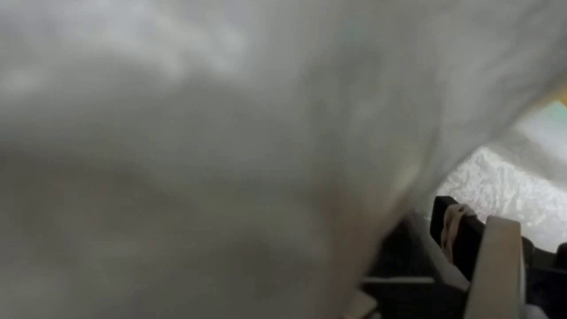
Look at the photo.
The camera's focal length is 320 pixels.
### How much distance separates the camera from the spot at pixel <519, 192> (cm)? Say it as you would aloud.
Eighteen centimetres

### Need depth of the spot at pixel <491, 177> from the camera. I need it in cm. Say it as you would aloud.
Eighteen centimetres

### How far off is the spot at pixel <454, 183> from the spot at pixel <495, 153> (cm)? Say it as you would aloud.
Three centimetres

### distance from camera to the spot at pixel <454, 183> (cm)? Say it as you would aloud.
Eighteen centimetres

